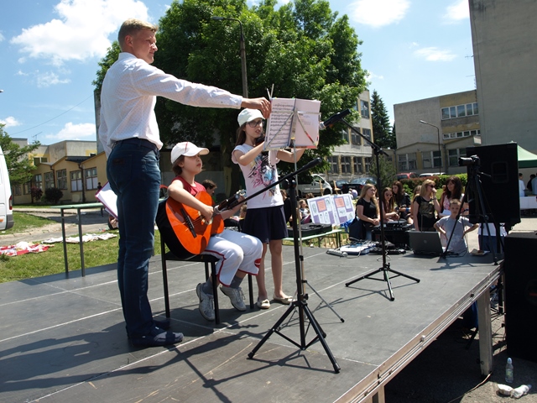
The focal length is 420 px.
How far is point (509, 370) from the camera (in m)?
3.57
